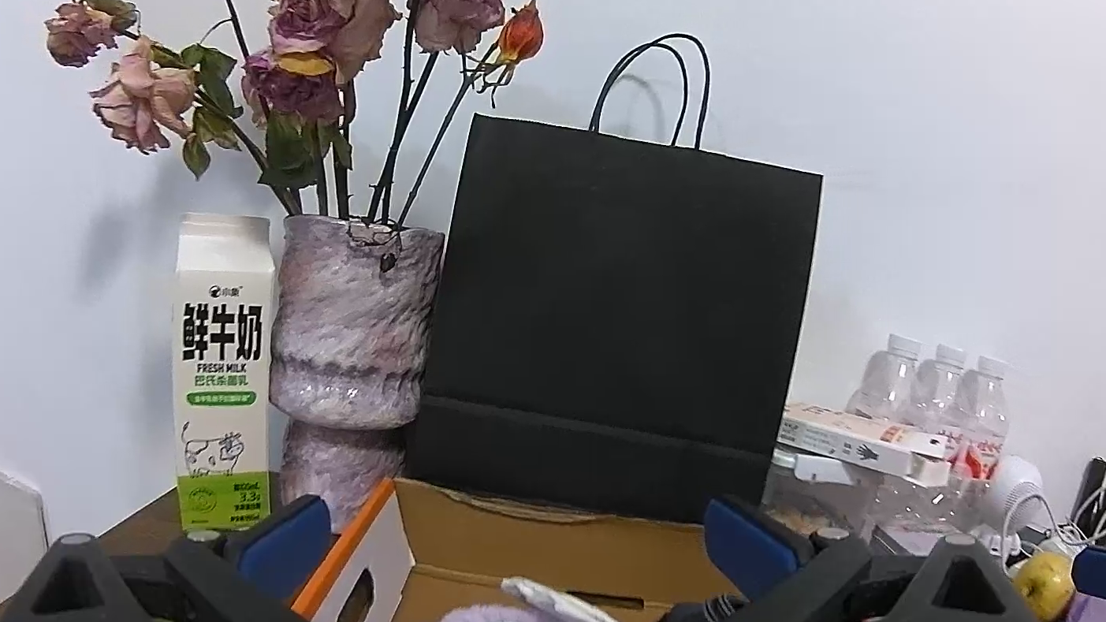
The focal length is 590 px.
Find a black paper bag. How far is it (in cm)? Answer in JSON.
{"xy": [616, 326], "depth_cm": 39.3}
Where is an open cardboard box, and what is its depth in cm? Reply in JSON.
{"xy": [561, 531], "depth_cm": 38.8}
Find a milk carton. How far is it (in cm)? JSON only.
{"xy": [225, 374], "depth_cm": 37.5}
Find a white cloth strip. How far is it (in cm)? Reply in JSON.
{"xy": [585, 610], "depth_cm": 25.8}
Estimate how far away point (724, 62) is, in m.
0.461
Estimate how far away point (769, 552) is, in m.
0.105
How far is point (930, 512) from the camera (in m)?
0.452
